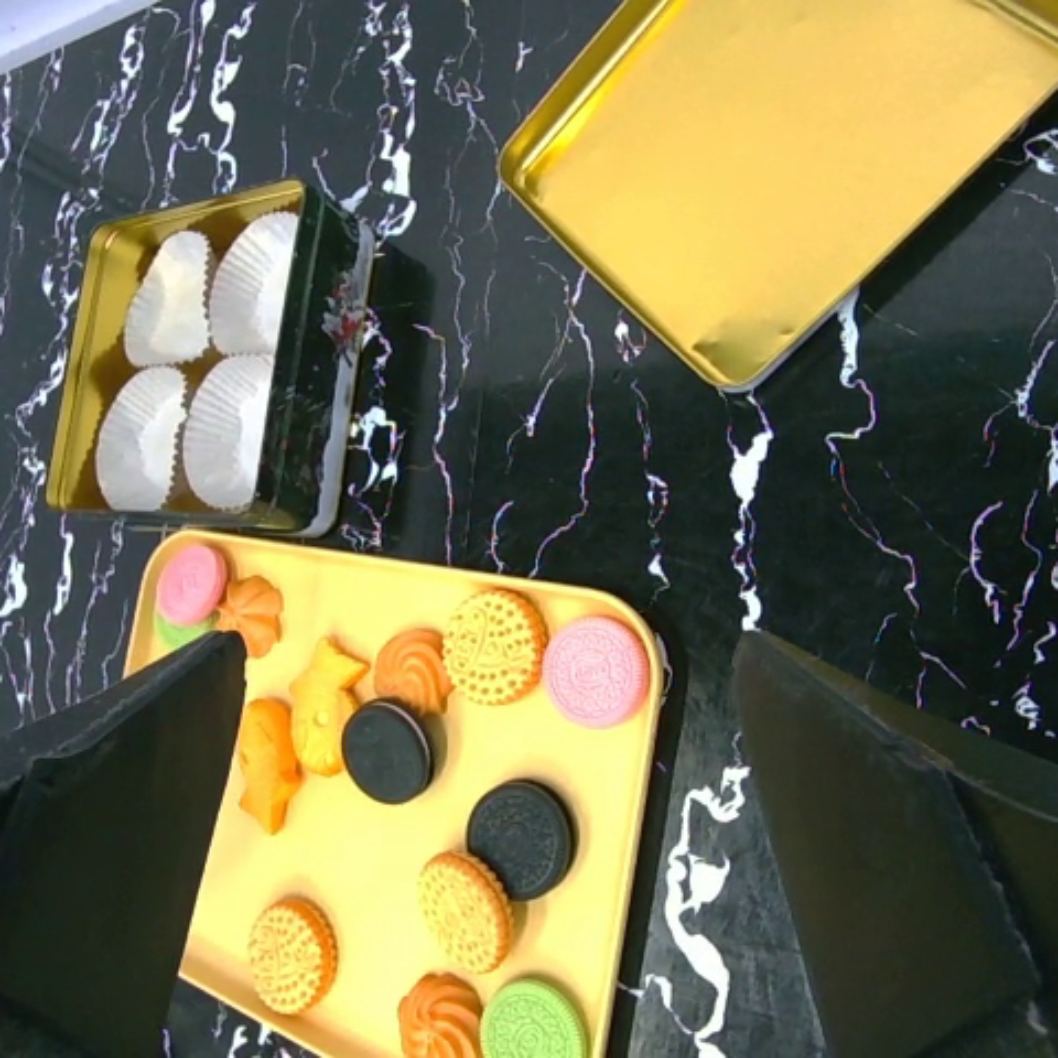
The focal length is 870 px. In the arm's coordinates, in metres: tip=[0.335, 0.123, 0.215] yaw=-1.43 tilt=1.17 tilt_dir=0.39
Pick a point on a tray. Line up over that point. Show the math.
Tray: at (730, 155)
Going straight down, the gripper lands at: (769, 699)
Error right in the image: about 0.005 m (as if seen from straight overhead; perspective puts the point's pixel left of the landing spot)
Error up in the image: about 0.223 m
Image right, in the arm's axes = (cos(yaw), sin(yaw)) = (cos(-1.43), sin(-1.43)) = (0.140, -0.990)
Image up, in the arm's axes = (-sin(yaw), cos(yaw)) = (0.990, 0.140)
Move = error right * image right + error up * image up = 0.005 * (0.140, -0.990) + 0.223 * (0.990, 0.140) = (0.221, 0.026) m
Goal = tip + move = (0.335, 0.123) + (0.221, 0.026) = (0.556, 0.149) m
Distance to move = sqrt(0.221^2 + 0.026^2) = 0.223 m
Lined up before moving (within 0.02 m)? 0.223 >= 0.02, so no
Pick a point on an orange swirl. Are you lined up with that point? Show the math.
Orange swirl: at (439, 1012)
Going straight down, the gripper lands at: (769, 699)
Error right in the image: about -0.138 m
Error up in the image: about -0.122 m
Image right, in the arm's axes = (cos(yaw), sin(yaw)) = (cos(-1.43), sin(-1.43)) = (0.140, -0.990)
Image up, in the arm's axes = (-sin(yaw), cos(yaw)) = (0.990, 0.140)
Move = error right * image right + error up * image up = -0.138 * (0.140, -0.990) + (-0.122) * (0.990, 0.140) = (-0.140, 0.120) m
Goal = tip + move = (0.335, 0.123) + (-0.140, 0.120) = (0.195, 0.243) m
Distance to move = sqrt((-0.140)^2 + 0.120^2) = 0.184 m
Lined up (within 0.02 m)? 0.184 >= 0.02, so no
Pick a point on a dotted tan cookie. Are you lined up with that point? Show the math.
Dotted tan cookie: at (494, 644)
Going straight down, the gripper lands at: (769, 699)
Error right in the image: about -0.107 m
Error up in the image: about 0.026 m
Image right, in the arm's axes = (cos(yaw), sin(yaw)) = (cos(-1.43), sin(-1.43)) = (0.140, -0.990)
Image up, in the arm's axes = (-sin(yaw), cos(yaw)) = (0.990, 0.140)
Move = error right * image right + error up * image up = -0.107 * (0.140, -0.990) + 0.026 * (0.990, 0.140) = (0.011, 0.110) m
Goal = tip + move = (0.335, 0.123) + (0.011, 0.110) = (0.346, 0.233) m
Distance to move = sqrt(0.011^2 + 0.110^2) = 0.111 m
Lined up (within 0.02 m)? 0.111 >= 0.02, so no
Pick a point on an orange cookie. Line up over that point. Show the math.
Orange cookie: at (466, 904)
Going straight down, the gripper lands at: (769, 699)
Error right in the image: about -0.118 m
Error up in the image: about -0.077 m
Image right, in the arm's axes = (cos(yaw), sin(yaw)) = (cos(-1.43), sin(-1.43)) = (0.140, -0.990)
Image up, in the arm's axes = (-sin(yaw), cos(yaw)) = (0.990, 0.140)
Move = error right * image right + error up * image up = -0.118 * (0.140, -0.990) + (-0.077) * (0.990, 0.140) = (-0.093, 0.106) m
Goal = tip + move = (0.335, 0.123) + (-0.093, 0.106) = (0.242, 0.229) m
Distance to move = sqrt((-0.093)^2 + 0.106^2) = 0.141 m
Lined up before moving (within 0.02 m)? 0.141 >= 0.02, so no
